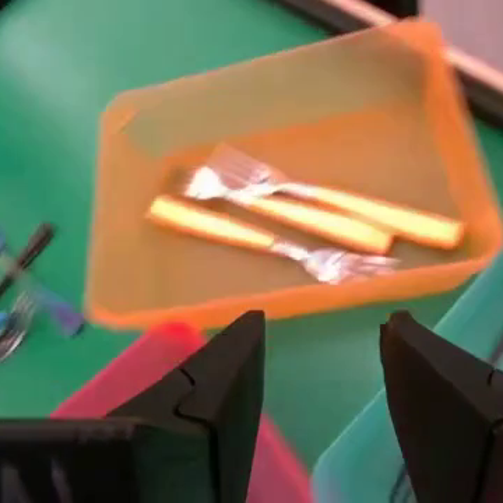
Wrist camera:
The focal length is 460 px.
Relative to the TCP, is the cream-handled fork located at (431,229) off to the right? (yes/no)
yes

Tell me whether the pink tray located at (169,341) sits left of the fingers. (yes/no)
yes

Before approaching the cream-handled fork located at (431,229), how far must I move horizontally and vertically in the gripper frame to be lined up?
right: 90 mm, then down: 36 mm

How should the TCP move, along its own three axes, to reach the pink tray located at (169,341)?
left: 77 mm, then down: 89 mm, then forward: 141 mm

